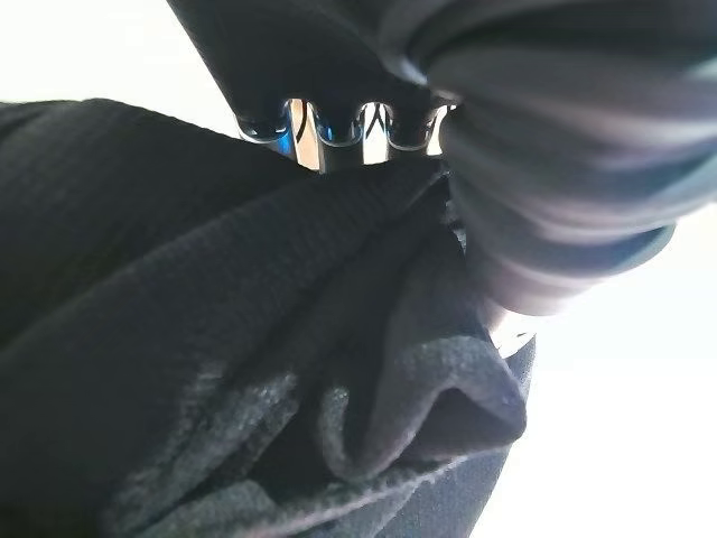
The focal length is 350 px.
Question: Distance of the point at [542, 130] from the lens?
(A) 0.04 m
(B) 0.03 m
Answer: (A)

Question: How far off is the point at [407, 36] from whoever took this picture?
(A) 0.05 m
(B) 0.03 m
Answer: (A)

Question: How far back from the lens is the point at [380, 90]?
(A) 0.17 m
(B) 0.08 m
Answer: (B)

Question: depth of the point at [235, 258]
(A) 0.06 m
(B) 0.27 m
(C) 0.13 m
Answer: (A)

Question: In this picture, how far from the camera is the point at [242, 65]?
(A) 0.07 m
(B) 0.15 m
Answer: (A)

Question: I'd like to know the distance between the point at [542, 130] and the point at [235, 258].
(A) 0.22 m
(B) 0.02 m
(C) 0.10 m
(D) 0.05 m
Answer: (D)

